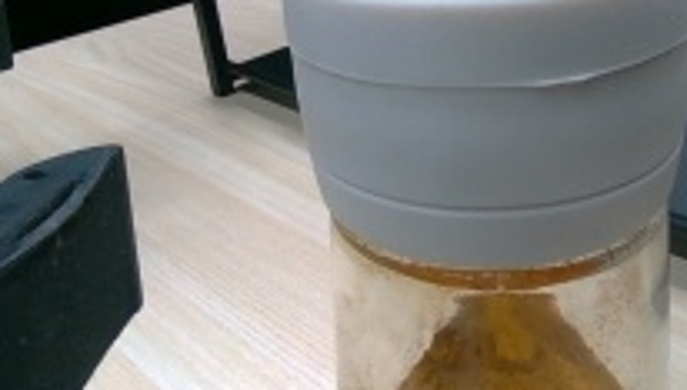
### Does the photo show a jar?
yes

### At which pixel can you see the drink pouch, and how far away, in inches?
can't see any drink pouch

